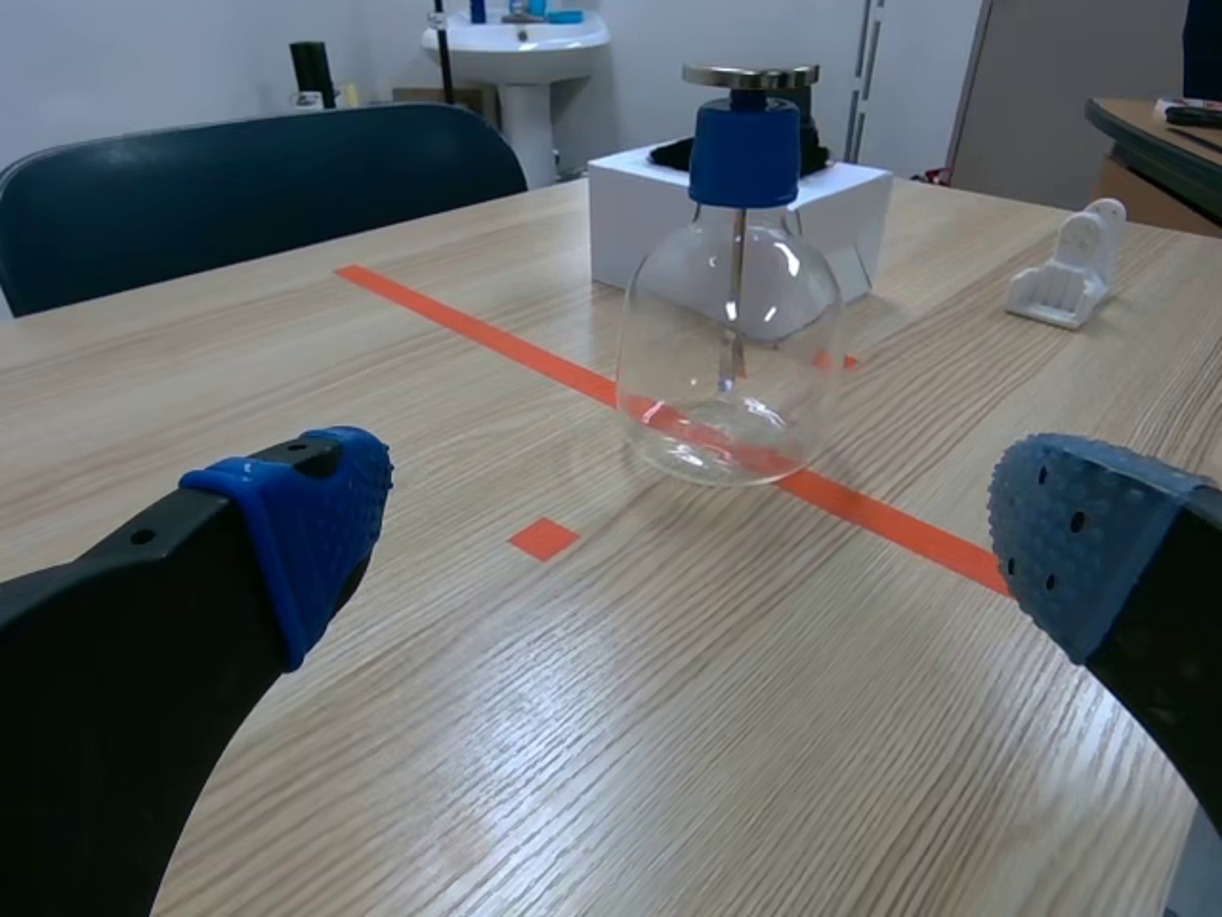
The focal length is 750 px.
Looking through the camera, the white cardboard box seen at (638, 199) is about 455 mm away.
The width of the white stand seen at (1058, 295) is 42 mm.
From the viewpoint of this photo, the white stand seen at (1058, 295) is 463 mm away.
